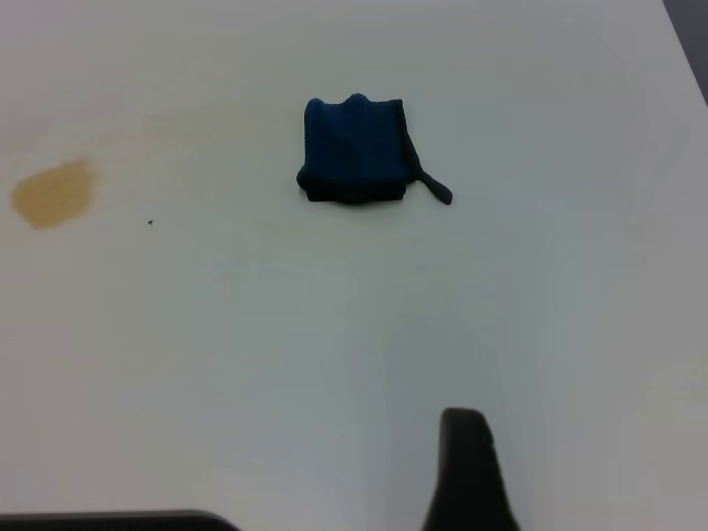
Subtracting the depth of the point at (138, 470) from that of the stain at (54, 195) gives 13 cm.
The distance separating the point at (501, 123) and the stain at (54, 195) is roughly 41 cm.
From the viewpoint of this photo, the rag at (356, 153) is 59 cm away.
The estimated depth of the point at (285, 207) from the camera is 59 cm.
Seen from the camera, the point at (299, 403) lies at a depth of 49 cm.
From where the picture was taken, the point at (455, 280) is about 54 cm away.
